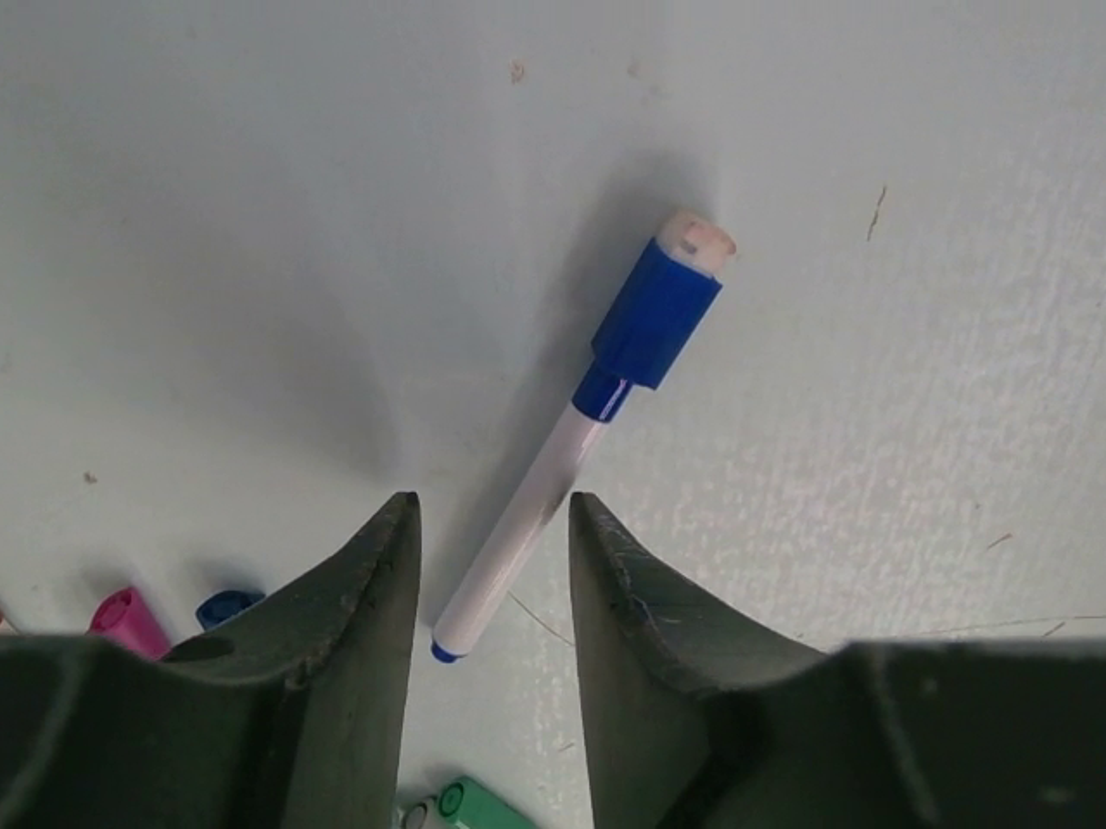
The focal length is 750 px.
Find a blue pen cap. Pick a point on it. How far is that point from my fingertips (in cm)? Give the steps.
Where the fingertips would meet: at (494, 504), depth ≈ 14.9 cm
Blue pen cap: at (666, 294), depth ≈ 12.6 cm
Ahead = object depth − fingertip depth = 12.6 − 14.9 = -2.3 cm
Right of the fingertips ≈ 3.0 cm
Down from the fingertips ≈ -3.8 cm
Distance = √(ahead² + right² + down²) = √((-2.3)² + 3.0² + (-3.8)²) = 5.4 cm
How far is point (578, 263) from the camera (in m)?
0.135
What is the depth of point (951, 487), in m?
0.164
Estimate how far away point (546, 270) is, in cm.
13.6
